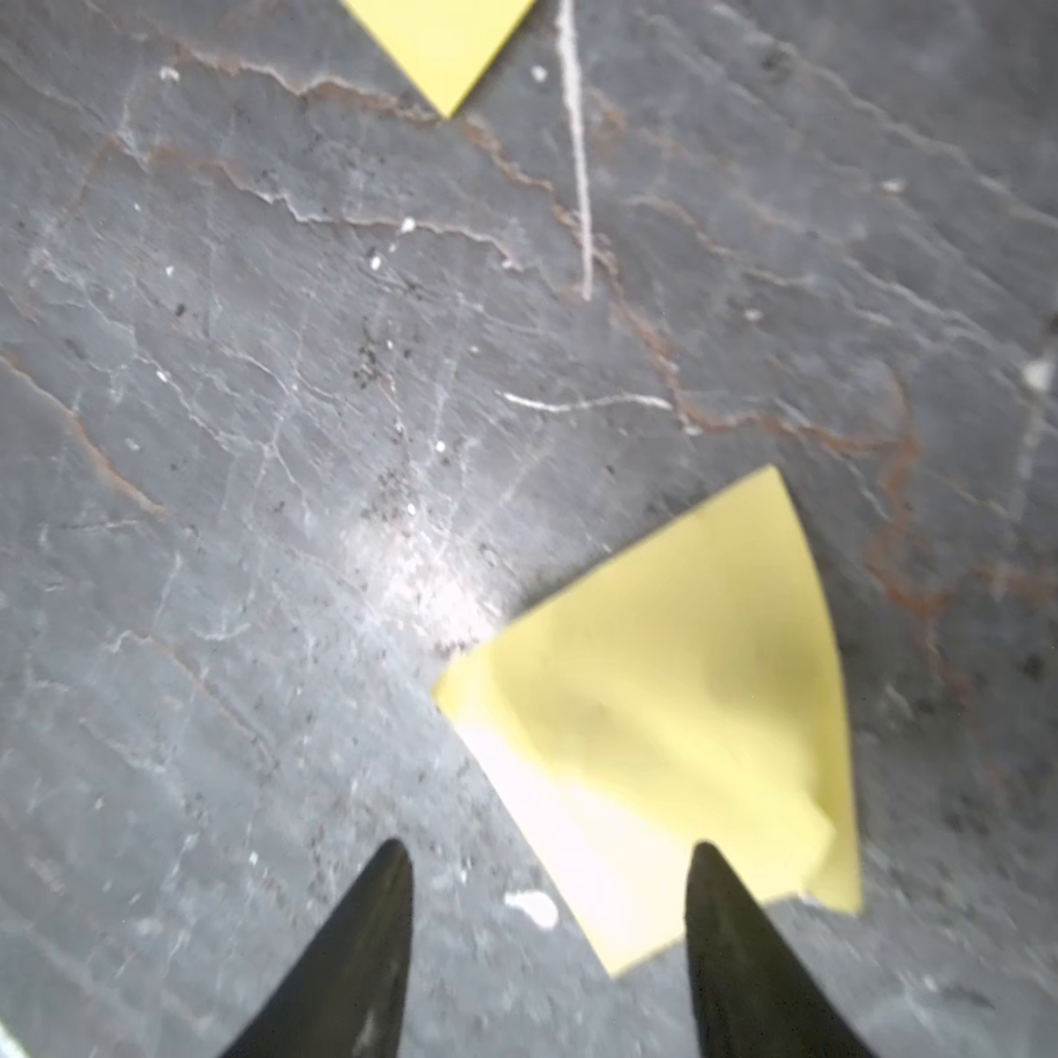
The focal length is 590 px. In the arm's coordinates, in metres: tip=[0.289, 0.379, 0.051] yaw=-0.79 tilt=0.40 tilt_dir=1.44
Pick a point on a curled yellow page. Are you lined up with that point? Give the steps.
Curled yellow page: at (648, 714)
Going straight down, the gripper lands at: (595, 767)
Error right in the picture ~ 0.011 m
Error up in the picture ~ 0.012 m
Picture right, in the arm's axes = (cos(yaw), sin(yaw)) = (cos(-0.79), sin(-0.79)) = (0.704, -0.710)
Picture up, in the arm's axes = (-sin(yaw), cos(yaw)) = (0.710, 0.704)
Move = error right * picture right + error up * picture up = 0.011 * (0.704, -0.710) + 0.012 * (0.710, 0.704) = (0.016, 0.001) m
Target = tip + move = (0.289, 0.379) + (0.016, 0.001) = (0.305, 0.380) m
Distance to move = sqrt(0.016**2 + 0.001**2) = 0.016 m
Lined up (within 0.02 m)? 0.016 < 0.02, so yes
